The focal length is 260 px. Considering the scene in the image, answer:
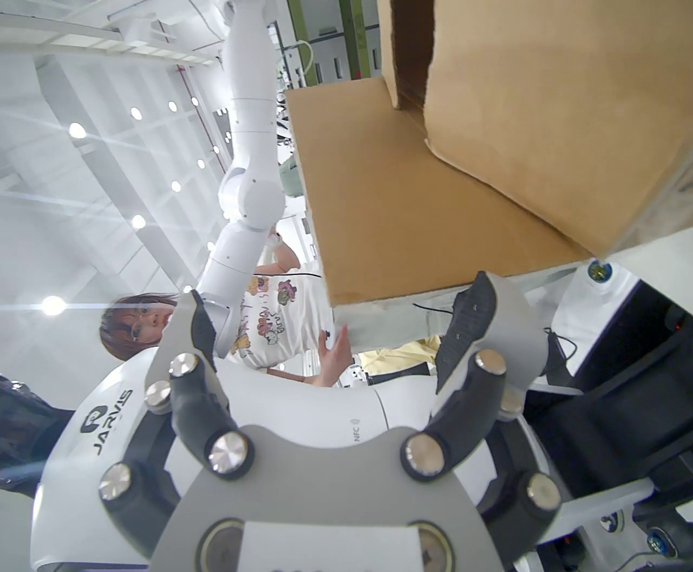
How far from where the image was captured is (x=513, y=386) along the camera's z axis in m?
0.08

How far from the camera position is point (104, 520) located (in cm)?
21.2

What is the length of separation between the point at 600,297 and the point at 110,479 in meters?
0.74

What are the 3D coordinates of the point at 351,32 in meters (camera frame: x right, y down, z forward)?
(0.074, -1.353, 1.337)

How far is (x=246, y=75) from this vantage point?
37.8cm

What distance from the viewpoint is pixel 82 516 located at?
211mm

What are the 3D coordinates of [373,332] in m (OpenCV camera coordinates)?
(0.092, 0.147, 0.685)

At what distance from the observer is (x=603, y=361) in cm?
53.1

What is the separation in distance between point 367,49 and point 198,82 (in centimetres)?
677.9

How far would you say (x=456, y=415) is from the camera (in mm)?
62

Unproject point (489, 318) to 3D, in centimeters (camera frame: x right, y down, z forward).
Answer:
(4.9, 1.3, 8.1)

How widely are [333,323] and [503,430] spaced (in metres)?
0.62

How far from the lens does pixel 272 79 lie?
39.3cm

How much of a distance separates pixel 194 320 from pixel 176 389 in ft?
0.10

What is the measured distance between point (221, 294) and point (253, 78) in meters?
0.36

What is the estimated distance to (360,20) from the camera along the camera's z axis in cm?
128.8

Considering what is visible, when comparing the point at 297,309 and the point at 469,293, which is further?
the point at 297,309

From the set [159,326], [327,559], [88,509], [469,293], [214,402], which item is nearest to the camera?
[327,559]

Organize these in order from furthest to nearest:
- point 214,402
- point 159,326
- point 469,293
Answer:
point 159,326 → point 469,293 → point 214,402

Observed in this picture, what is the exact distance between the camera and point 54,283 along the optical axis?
10.374 ft

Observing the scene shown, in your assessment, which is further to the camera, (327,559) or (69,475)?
(69,475)

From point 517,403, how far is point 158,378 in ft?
0.37

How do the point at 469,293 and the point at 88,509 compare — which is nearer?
the point at 469,293
